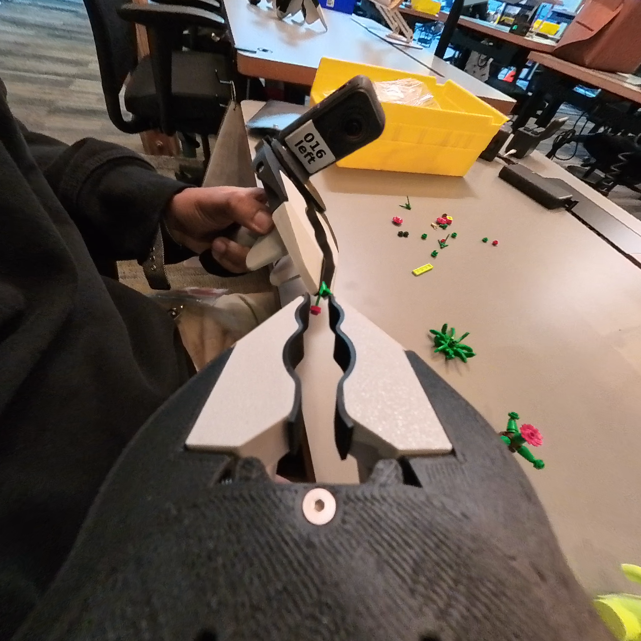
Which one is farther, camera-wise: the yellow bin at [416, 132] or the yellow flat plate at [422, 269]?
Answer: the yellow bin
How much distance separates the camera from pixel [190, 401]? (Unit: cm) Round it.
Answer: about 7cm
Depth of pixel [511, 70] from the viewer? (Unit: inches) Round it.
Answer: about 120in
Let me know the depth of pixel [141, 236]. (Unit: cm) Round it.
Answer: about 24cm
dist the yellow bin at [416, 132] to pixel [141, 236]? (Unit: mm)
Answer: about 438mm
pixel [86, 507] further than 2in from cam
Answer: yes
